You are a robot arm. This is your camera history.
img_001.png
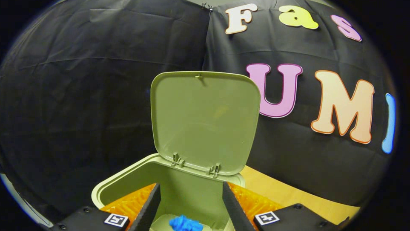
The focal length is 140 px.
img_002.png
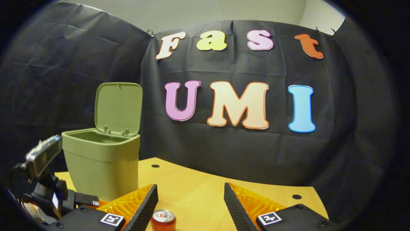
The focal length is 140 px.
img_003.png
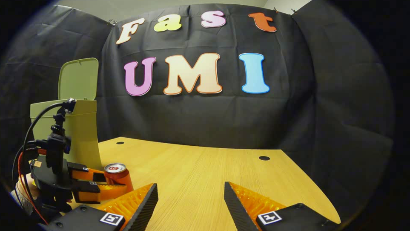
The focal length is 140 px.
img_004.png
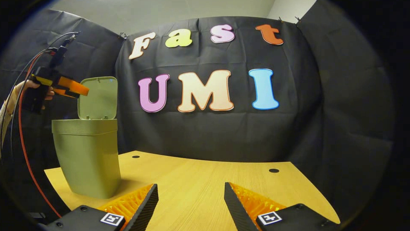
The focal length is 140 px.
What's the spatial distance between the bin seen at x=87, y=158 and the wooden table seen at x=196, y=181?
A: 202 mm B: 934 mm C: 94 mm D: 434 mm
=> D: 434 mm
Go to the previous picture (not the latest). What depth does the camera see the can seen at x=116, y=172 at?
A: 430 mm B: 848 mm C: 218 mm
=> C: 218 mm
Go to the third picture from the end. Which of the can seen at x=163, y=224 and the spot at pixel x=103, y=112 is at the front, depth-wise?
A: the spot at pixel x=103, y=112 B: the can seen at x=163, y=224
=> B: the can seen at x=163, y=224
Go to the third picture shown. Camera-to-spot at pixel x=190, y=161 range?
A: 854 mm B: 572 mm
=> B: 572 mm
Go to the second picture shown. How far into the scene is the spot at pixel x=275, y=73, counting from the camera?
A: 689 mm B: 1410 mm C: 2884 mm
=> A: 689 mm
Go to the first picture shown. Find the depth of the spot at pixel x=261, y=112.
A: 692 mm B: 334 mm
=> A: 692 mm
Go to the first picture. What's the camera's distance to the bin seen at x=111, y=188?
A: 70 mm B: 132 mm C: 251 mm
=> B: 132 mm
